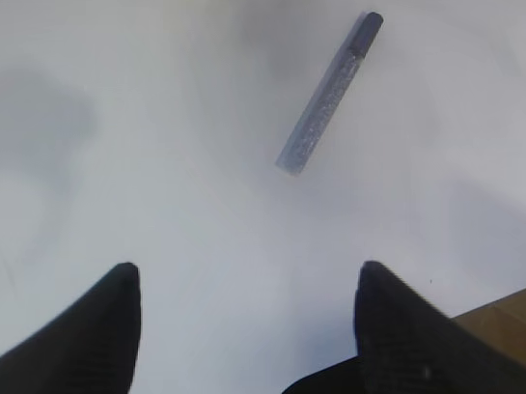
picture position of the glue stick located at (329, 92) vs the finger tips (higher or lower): higher
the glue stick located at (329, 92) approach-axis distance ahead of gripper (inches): 9.2
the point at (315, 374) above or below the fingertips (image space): below
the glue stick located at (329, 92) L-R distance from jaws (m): right: 0.059
